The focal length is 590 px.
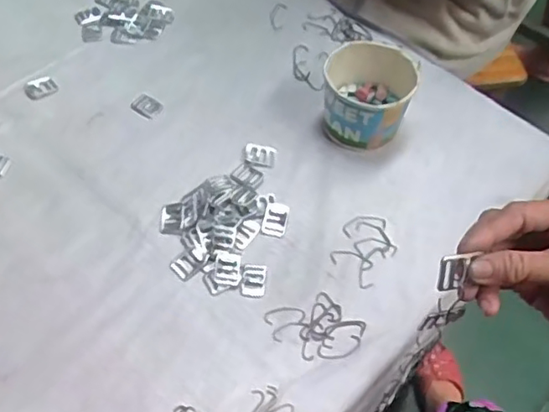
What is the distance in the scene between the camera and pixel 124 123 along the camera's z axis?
24.69 inches

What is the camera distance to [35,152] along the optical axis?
0.611 m

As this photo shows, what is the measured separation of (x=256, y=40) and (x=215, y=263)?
29.6cm

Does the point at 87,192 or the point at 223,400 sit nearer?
the point at 223,400

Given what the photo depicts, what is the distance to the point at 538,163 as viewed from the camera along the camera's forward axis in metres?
0.624

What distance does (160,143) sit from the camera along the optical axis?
621 millimetres

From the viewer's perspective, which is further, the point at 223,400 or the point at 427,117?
the point at 427,117

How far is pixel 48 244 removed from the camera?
549mm

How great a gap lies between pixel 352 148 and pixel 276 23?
204 mm

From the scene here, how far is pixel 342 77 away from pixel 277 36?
0.379 ft

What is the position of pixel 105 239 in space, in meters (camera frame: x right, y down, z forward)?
(-0.156, 0.031, 0.553)

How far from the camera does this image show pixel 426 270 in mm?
533

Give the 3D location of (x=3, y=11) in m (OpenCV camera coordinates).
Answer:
(-0.321, -0.231, 0.715)

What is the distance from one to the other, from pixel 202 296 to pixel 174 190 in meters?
0.118

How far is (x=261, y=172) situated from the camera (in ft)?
1.956

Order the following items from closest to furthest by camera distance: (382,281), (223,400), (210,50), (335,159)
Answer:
(223,400), (382,281), (335,159), (210,50)

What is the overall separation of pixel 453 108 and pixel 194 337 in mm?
374

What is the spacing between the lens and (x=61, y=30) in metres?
0.700

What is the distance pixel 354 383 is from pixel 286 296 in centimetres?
9.5

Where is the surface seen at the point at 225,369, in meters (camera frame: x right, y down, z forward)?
(-0.040, 0.134, 0.488)

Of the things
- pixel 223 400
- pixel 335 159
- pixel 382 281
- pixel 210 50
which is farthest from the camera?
pixel 210 50

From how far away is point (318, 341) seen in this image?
500 mm

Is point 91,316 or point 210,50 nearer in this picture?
point 91,316
